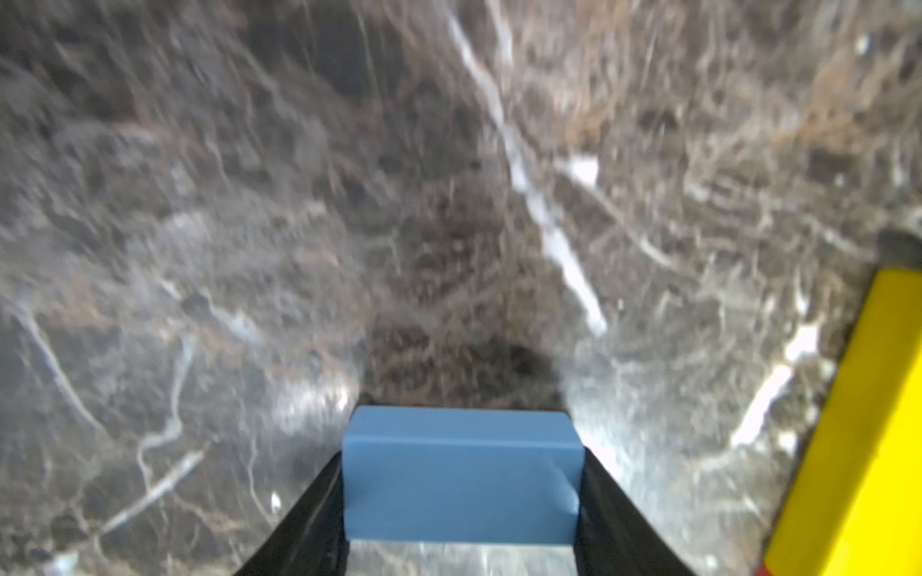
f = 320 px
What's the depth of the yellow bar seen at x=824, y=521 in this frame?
3.5 in.
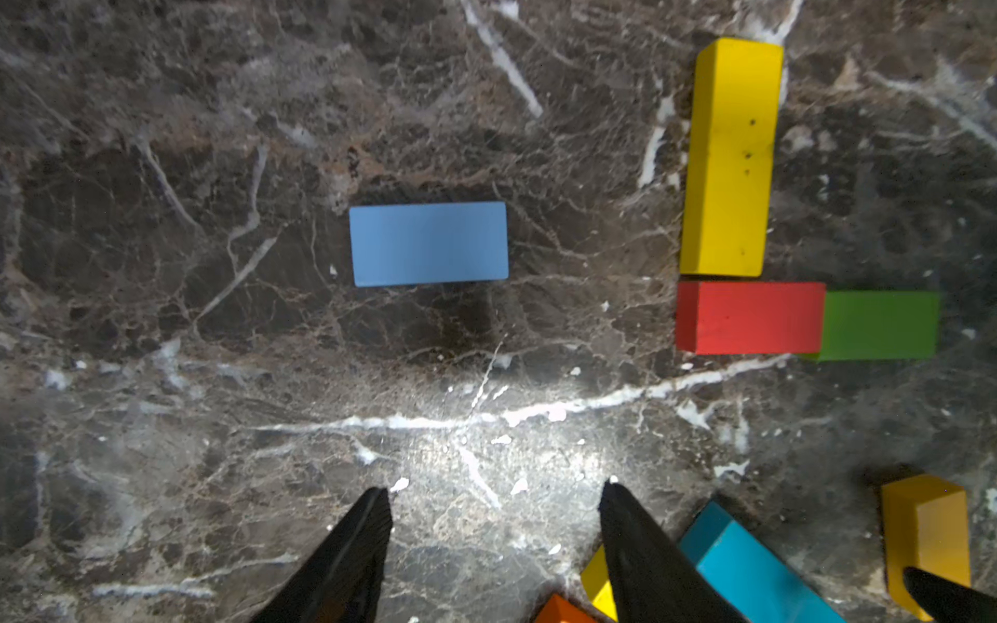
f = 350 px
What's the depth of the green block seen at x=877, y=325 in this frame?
6.2 in.
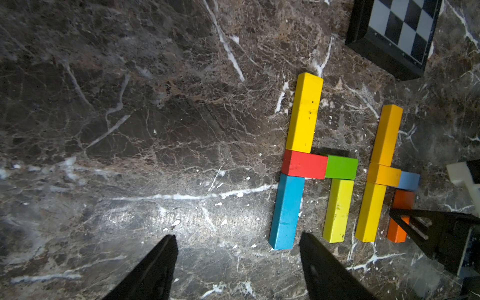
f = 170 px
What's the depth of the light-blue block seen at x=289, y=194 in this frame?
8.3 in.
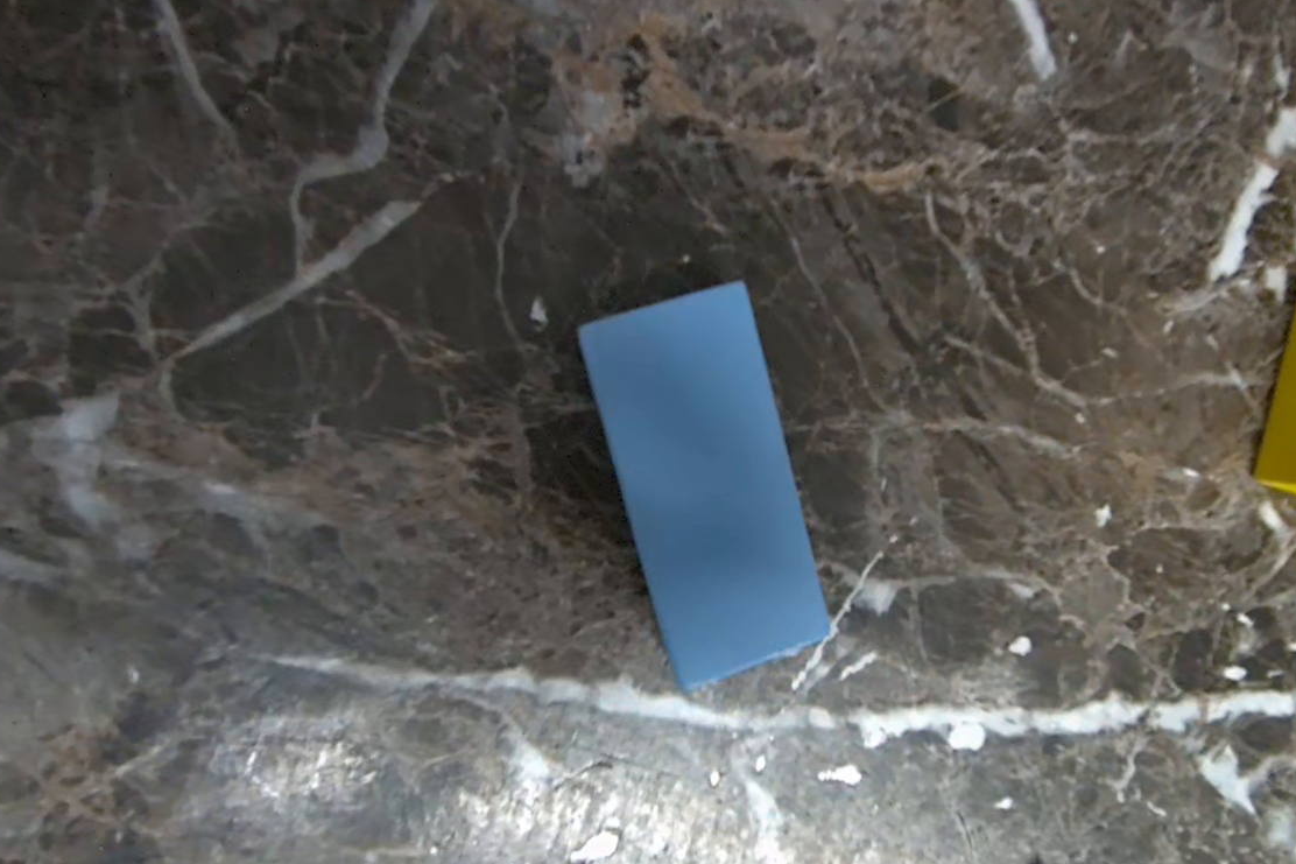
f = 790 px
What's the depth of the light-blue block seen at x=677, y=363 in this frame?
5.1 in.
